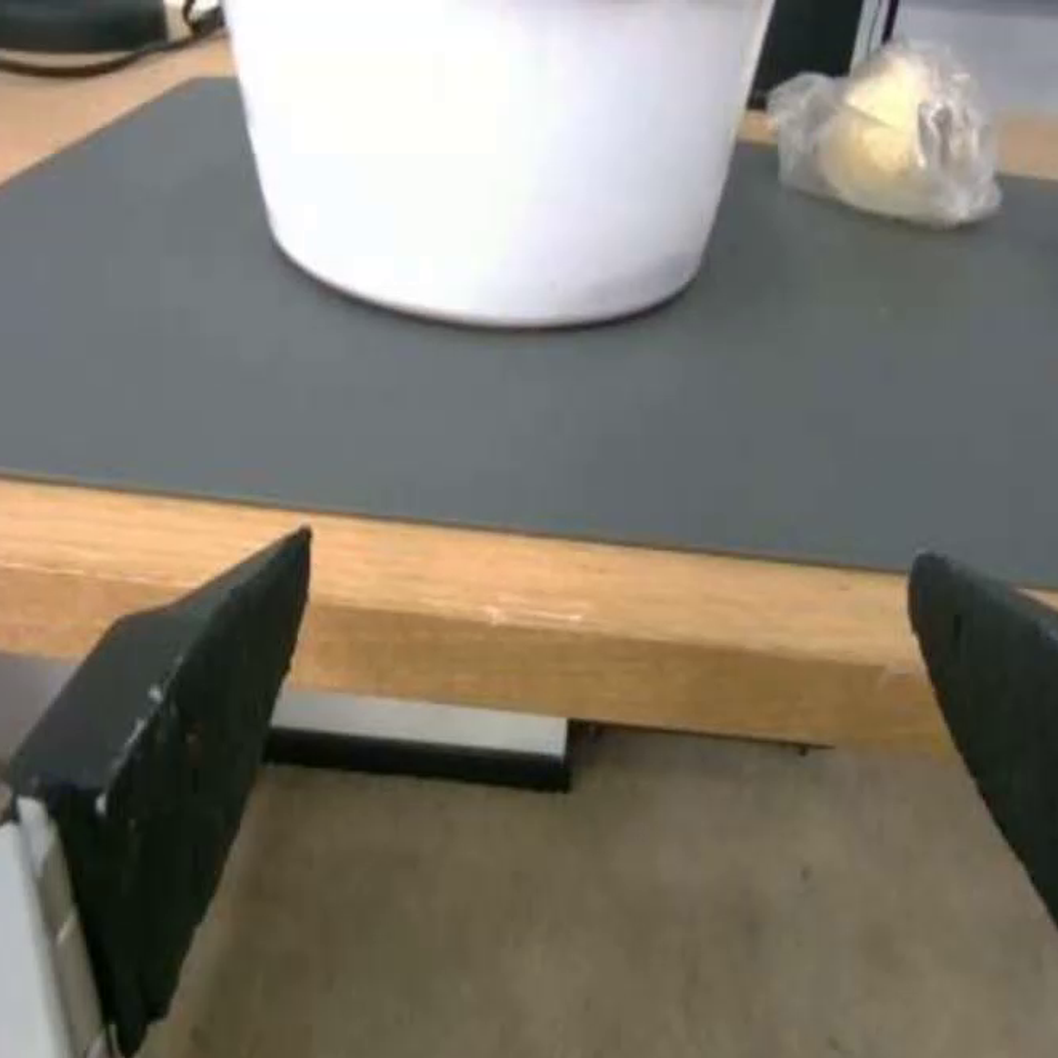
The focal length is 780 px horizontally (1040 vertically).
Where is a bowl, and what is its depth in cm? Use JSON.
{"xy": [492, 154], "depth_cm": 23.7}
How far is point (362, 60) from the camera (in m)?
0.226
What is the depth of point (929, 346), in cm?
30.5
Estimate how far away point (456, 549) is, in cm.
19.2
